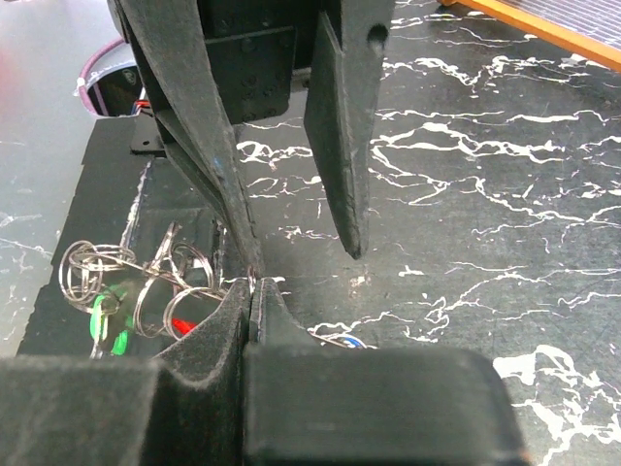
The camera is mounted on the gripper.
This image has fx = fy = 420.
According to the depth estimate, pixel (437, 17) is 20.1 inches from the camera.
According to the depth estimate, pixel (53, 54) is 18.4 inches from the camera.
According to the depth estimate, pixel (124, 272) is 11.4 inches from the camera.
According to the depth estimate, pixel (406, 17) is 20.2 inches from the camera.
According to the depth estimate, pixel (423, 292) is 11.3 inches from the camera.
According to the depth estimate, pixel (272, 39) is 6.2 inches from the camera.
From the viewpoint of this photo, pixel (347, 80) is 5.6 inches away.
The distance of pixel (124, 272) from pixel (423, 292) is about 8.2 inches.
